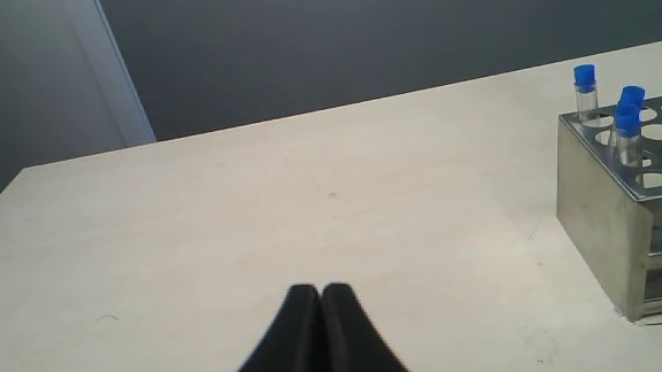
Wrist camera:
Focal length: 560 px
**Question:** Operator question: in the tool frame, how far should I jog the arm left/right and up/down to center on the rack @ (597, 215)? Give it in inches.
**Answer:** right 7.1 inches, down 3.1 inches

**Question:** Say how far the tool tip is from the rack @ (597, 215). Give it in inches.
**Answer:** around 12.0 inches

